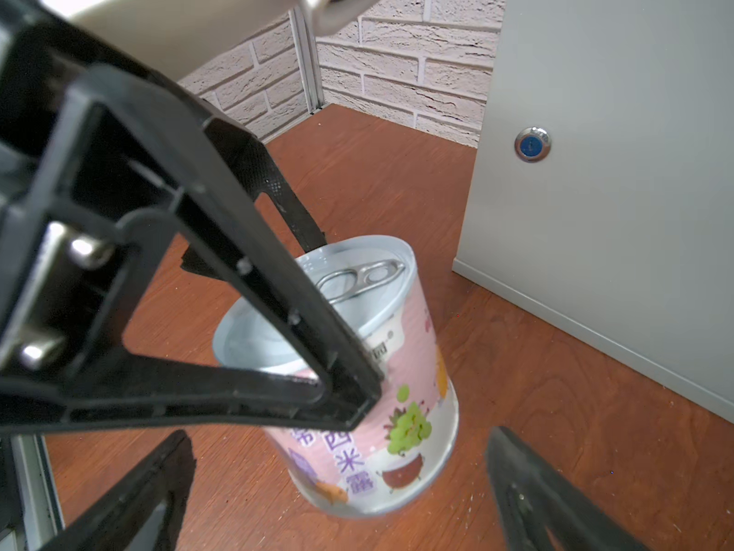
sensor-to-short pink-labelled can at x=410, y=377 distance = 89 mm
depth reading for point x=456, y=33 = 500 mm
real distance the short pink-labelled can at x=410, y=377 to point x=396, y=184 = 466 mm
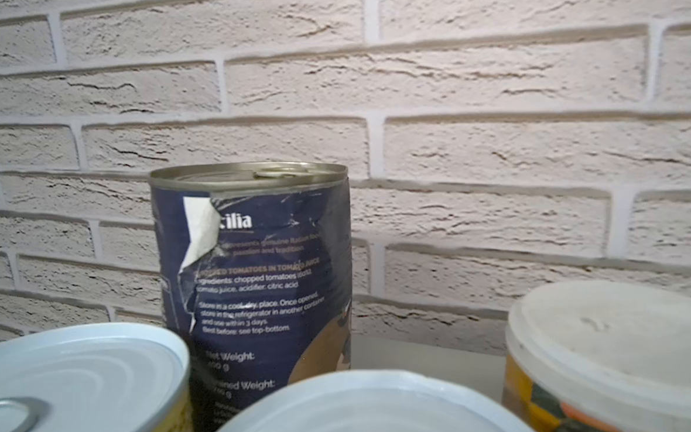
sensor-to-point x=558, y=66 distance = 250 mm
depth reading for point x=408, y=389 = 99 mm
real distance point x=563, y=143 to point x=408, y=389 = 223 mm
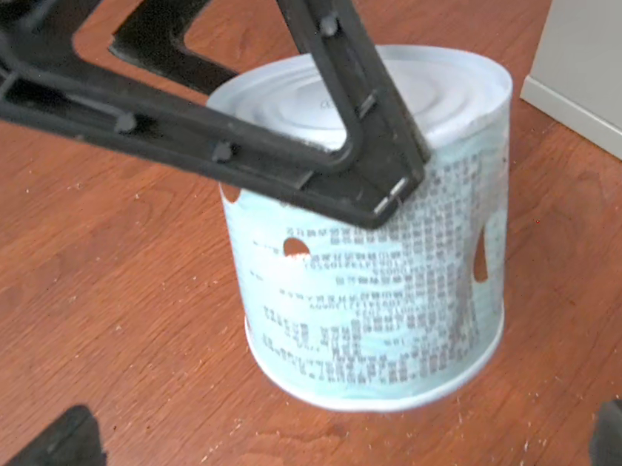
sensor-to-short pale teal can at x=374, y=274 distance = 102 mm
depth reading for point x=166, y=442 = 281 mm
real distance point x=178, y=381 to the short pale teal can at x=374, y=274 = 221 mm
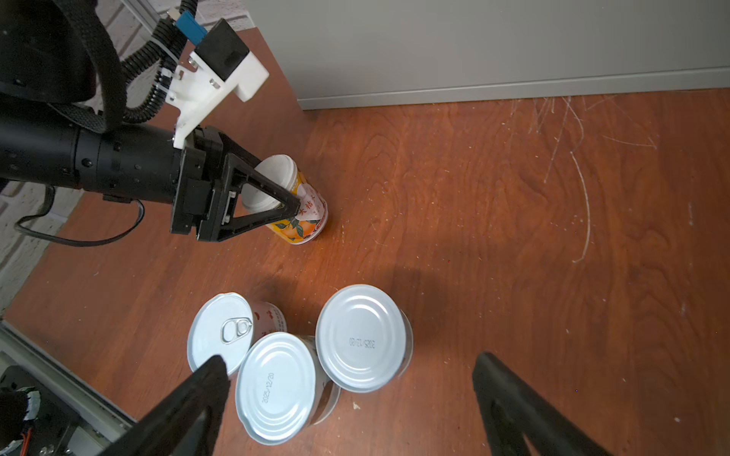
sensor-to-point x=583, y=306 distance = 218 mm
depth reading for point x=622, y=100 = 275 mm
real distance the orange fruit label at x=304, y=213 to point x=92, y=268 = 442 mm
